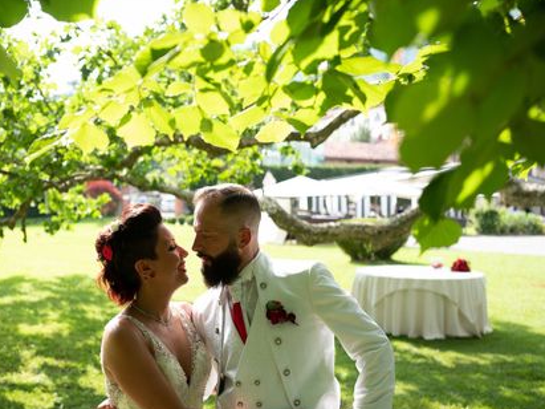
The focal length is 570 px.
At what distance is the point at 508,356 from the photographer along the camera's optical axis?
30.7 feet

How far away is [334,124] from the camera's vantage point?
21.8ft

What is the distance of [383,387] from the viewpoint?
7.82 feet

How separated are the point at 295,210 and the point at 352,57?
29.6 meters

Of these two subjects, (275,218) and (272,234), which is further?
(272,234)

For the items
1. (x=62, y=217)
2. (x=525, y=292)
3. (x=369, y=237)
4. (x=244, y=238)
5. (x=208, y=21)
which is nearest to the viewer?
(x=208, y=21)

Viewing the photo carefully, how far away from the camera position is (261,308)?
2.45 m

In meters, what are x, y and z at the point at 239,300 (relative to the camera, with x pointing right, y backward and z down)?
(-0.15, -2.55, 0.43)

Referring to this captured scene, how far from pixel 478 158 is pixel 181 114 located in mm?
1515

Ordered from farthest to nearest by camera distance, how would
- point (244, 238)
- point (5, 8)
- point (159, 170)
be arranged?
point (159, 170) → point (244, 238) → point (5, 8)

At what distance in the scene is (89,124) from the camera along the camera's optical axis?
2.09 meters

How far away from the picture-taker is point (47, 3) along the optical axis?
3.87 feet

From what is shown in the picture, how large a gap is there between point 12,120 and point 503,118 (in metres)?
7.71

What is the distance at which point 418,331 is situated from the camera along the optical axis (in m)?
10.5

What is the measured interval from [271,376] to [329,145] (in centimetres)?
6367

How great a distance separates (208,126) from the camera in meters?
2.27

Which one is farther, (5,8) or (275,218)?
(275,218)

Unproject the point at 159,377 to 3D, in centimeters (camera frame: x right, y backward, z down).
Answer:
(-48, -238, 73)

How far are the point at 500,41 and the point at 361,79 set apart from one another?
4.24 ft

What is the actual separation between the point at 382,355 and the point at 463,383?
6.19m

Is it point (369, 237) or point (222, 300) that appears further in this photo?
point (369, 237)

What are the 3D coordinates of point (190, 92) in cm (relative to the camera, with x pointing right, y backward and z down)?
(-32, -221, -44)

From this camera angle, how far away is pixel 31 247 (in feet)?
78.5
